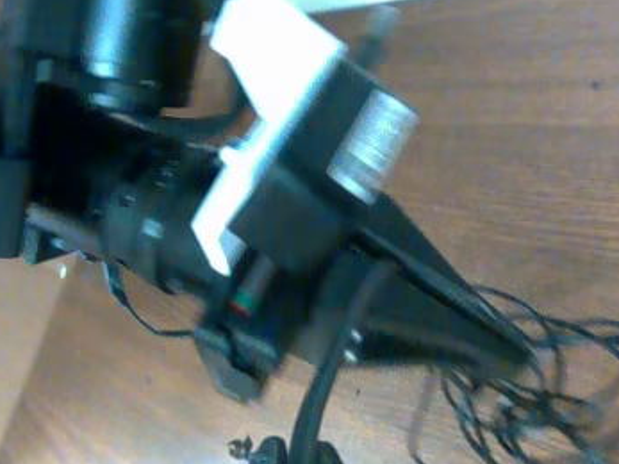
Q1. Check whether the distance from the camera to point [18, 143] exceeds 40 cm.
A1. Nope.

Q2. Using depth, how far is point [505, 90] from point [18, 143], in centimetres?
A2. Around 43.4 cm.

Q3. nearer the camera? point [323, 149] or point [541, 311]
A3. Point [323, 149].

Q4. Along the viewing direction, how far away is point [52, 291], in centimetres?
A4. Around 91.9 cm.

